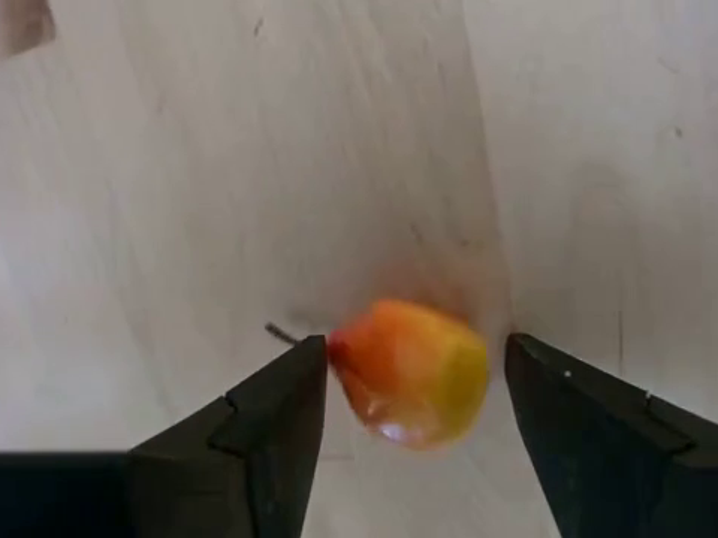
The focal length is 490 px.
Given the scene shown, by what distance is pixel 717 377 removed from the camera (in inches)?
3.87

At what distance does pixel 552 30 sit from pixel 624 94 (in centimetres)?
1.8

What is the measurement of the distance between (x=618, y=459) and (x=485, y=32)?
78 millimetres

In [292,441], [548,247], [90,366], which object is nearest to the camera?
[292,441]

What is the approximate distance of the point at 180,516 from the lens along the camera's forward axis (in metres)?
0.043

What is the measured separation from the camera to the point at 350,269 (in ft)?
0.377

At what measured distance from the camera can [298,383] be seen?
0.081 m

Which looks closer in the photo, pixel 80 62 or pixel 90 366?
pixel 80 62

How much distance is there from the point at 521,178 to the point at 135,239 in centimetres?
9.9

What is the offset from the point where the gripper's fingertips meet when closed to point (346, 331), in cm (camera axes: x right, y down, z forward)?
(-1.6, -0.5, 0.1)

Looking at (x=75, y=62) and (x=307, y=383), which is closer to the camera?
(x=307, y=383)

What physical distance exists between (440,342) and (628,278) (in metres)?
0.041

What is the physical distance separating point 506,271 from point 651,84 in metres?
0.044

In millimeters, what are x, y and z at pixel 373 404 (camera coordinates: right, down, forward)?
(3, 29, 102)

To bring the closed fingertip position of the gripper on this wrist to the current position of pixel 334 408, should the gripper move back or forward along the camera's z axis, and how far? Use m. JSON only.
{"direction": "forward", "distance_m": 0.019}

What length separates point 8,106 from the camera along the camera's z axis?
0.129 m

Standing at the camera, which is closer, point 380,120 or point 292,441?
point 292,441

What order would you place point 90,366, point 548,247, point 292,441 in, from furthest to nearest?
point 90,366 → point 548,247 → point 292,441

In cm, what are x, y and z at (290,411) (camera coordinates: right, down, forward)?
(-1.1, 2.2, 7.5)

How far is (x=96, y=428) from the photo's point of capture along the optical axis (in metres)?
0.156

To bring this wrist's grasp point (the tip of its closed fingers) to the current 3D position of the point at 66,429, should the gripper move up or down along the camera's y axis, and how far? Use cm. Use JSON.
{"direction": "down", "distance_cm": 3.4}

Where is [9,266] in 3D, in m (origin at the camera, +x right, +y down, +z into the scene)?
(-0.105, -0.001, 0.146)

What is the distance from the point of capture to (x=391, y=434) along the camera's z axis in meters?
0.103

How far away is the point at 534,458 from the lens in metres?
0.090

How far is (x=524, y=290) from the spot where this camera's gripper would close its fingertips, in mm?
28

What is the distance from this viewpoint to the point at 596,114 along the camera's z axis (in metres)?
0.091

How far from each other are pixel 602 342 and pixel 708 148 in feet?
0.141
